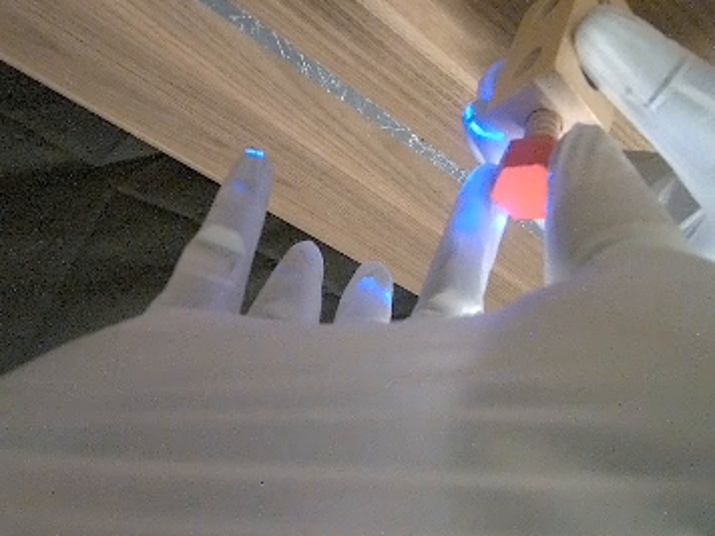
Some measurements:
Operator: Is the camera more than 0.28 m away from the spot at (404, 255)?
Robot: yes
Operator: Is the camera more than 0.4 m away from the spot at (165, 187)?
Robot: yes
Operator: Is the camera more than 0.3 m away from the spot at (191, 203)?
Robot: yes
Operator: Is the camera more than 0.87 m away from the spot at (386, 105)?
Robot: no
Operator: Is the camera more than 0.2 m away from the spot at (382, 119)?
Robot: yes
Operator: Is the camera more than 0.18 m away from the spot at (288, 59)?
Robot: yes
